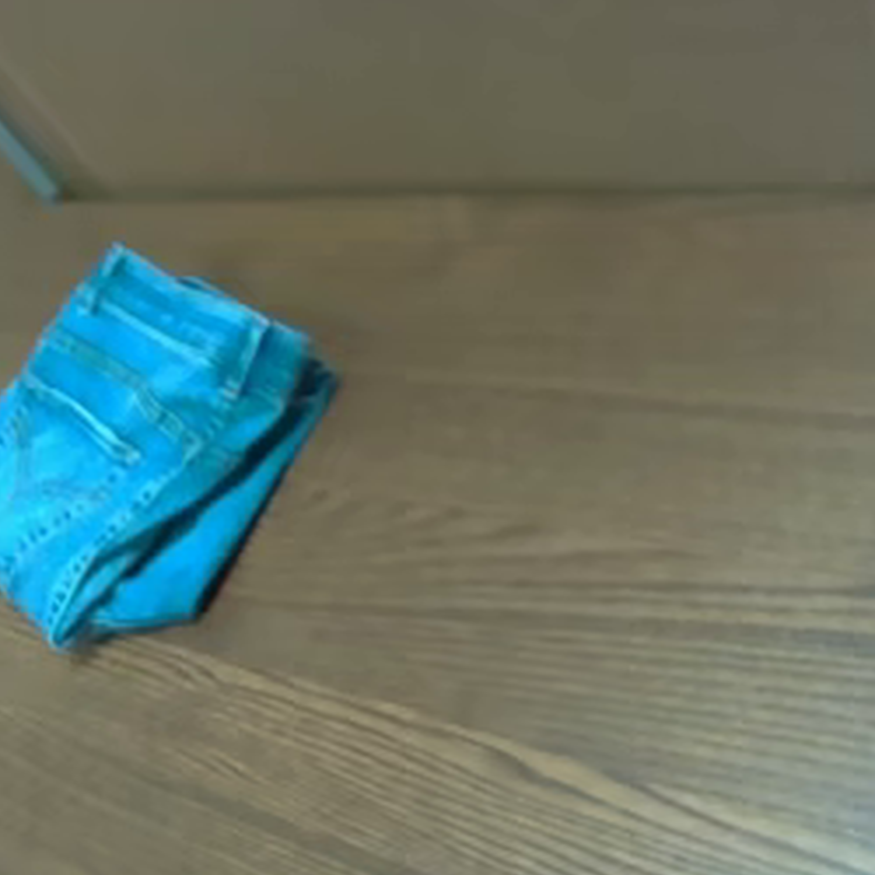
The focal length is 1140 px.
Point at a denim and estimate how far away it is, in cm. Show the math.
Position in the image: (99, 495)
Opposite edges: (20, 606), (244, 306)
Size in pixels = √((244 - 20)² + (606 - 306)²) = 374 px
Physical size ≈ 22.8 cm
Depth = focal length × physical size / size in pixels = 1140 × 22.8 / 374 = 69.5 cm
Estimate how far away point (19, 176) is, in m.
1.05
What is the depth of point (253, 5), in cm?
71.1
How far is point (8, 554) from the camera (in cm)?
71.2
